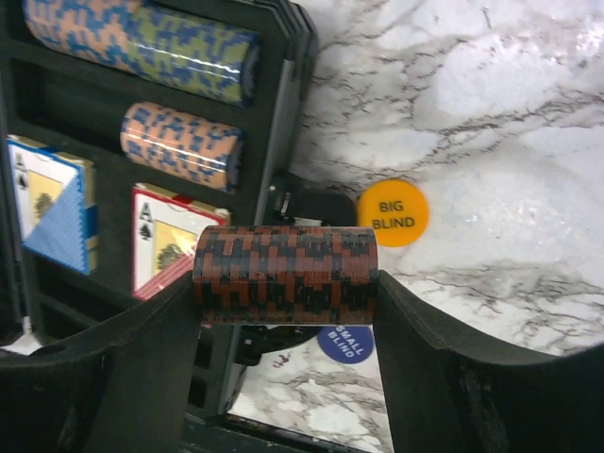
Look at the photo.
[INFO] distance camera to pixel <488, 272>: 254 mm
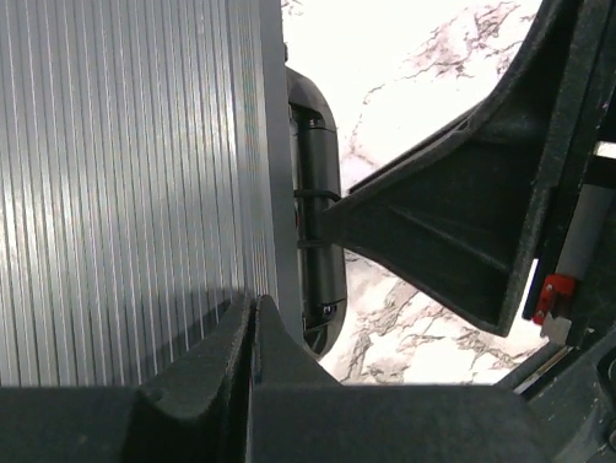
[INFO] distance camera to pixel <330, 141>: 248 mm
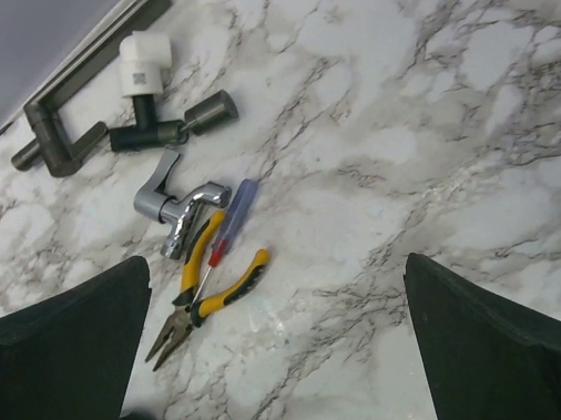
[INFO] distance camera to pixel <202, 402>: 399 mm
